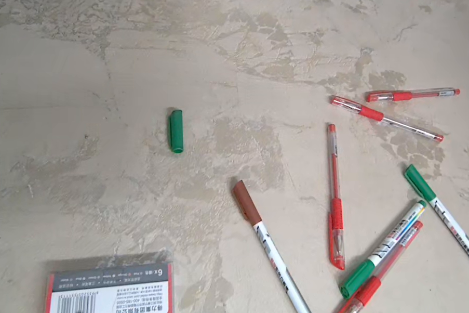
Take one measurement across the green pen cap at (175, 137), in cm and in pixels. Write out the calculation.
Actual size ≈ 4.2 cm
Edges: (174, 110), (176, 153)
Apparent size = √((176 - 174)² + (153 - 110)²) = 43 px
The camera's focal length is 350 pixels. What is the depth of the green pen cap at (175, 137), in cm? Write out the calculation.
Depth = focal length × actual size / apparent size = 350 × 4.2 / 43 = 34.2 cm
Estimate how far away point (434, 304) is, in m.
0.346
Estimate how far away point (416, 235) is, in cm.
37.4
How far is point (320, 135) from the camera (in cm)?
39.8
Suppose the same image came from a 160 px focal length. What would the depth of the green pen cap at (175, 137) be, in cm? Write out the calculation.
Depth = focal length × actual size / apparent size = 160 × 4.2 / 43 = 15.6 cm
